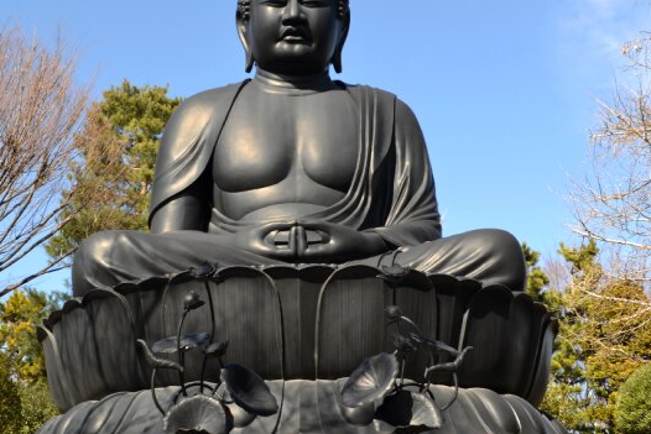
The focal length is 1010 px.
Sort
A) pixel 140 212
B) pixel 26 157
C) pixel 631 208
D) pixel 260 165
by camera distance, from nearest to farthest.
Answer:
pixel 260 165, pixel 631 208, pixel 26 157, pixel 140 212

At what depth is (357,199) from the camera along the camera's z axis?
711 cm

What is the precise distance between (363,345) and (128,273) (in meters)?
1.49

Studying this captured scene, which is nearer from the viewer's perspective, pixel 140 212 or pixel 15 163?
pixel 15 163

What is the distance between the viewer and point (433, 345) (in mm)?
4636

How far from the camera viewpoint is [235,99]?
759 centimetres

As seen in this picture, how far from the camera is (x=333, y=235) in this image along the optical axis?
616 cm

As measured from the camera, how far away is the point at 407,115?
7.69 m

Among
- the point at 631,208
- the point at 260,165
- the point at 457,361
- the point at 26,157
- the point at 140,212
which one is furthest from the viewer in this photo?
the point at 140,212

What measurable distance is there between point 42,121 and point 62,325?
24.3 ft

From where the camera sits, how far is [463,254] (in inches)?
236

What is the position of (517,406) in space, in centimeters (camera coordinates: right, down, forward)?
(111, 109, 590)

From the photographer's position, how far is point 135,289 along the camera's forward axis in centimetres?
580

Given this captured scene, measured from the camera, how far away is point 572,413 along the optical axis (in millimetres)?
18342

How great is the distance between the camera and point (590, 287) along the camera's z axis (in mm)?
15606

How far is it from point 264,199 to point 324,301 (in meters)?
1.67

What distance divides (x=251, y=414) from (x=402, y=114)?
3.48 meters

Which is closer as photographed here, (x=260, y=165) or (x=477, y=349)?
(x=477, y=349)

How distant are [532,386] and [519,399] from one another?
1.17 ft

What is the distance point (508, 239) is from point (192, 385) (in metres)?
2.07

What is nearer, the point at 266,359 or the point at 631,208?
the point at 266,359

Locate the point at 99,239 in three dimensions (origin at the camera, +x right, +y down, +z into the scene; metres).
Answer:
(-1.38, 0.14, 6.17)

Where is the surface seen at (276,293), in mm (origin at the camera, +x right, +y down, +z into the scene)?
(-271, 424, 5610)
